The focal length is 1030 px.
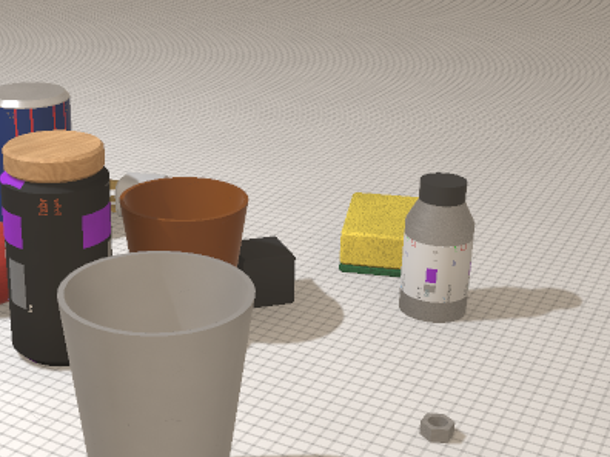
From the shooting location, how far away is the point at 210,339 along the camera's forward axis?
17.31 inches

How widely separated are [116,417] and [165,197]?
26.5 centimetres

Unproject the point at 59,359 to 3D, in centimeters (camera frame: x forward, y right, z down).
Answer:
(61.6, -14.9, 8.0)

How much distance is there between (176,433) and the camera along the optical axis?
0.46m

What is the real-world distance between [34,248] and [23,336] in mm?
62

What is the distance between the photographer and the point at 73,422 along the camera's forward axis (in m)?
0.57

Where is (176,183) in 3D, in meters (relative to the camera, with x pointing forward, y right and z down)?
(0.695, -0.087, -0.030)

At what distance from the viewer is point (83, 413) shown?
0.47 metres

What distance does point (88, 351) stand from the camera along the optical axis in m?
0.44

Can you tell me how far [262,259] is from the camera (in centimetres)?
70.0

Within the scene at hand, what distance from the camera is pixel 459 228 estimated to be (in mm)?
684

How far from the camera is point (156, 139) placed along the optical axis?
1.07 meters

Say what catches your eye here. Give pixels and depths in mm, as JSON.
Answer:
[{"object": "jar", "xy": [51, 230], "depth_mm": 584}, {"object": "bottle", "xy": [438, 251], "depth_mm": 686}, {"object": "cup", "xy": [157, 382], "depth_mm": 440}, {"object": "sponge", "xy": [375, 234], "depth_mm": 762}]
